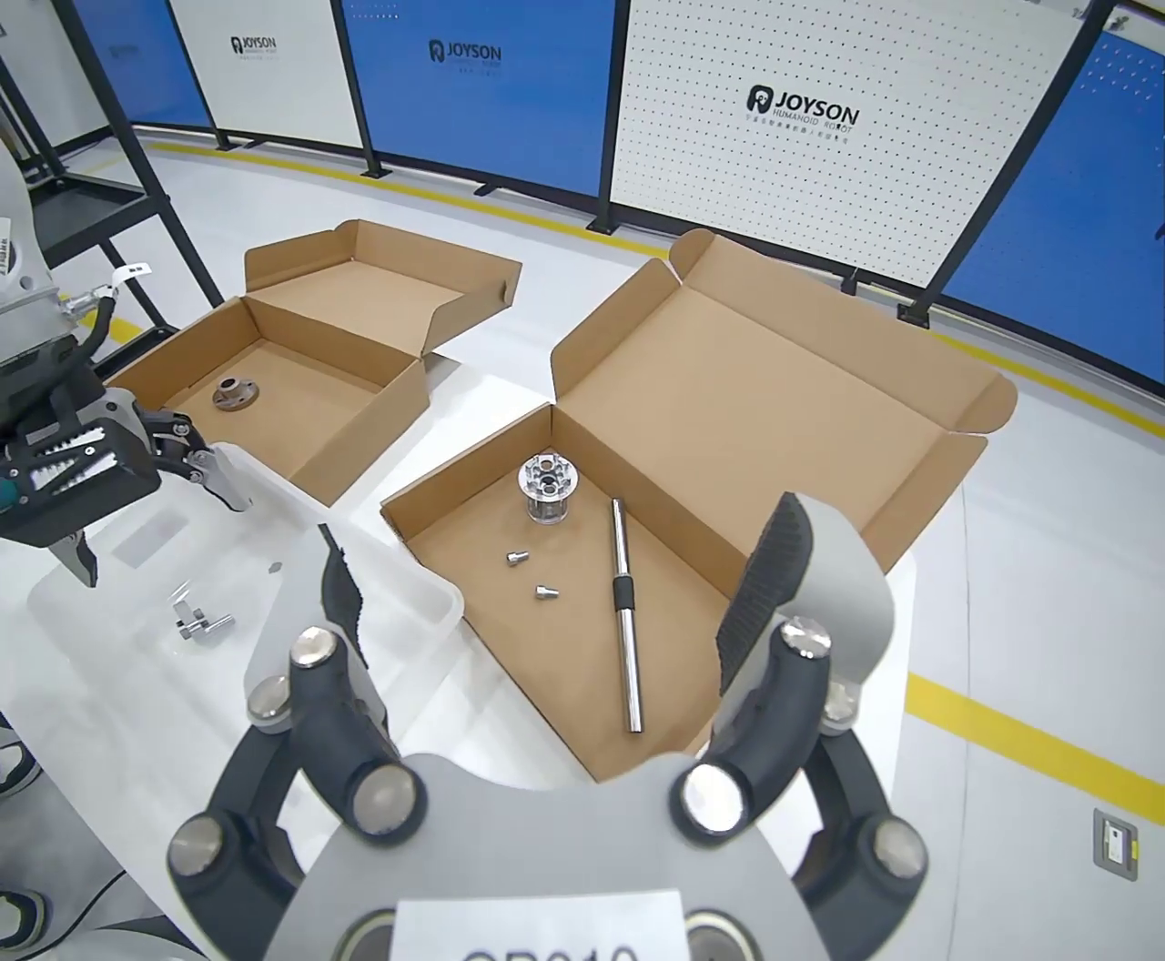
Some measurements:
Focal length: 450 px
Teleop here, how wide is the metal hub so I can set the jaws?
The metal hub is roughly 5.3 centimetres across.
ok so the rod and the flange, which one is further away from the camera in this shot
Of the rod and the flange, the one sitting further away is the flange.
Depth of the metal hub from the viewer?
In camera coordinates, the metal hub has a depth of 41.5 centimetres.
